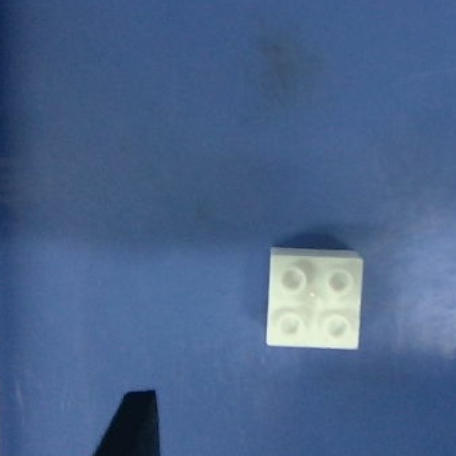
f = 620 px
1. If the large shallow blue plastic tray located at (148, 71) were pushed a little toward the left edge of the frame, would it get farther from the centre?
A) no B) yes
B
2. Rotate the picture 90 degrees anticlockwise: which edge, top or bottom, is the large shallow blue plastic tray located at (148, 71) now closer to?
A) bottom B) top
A
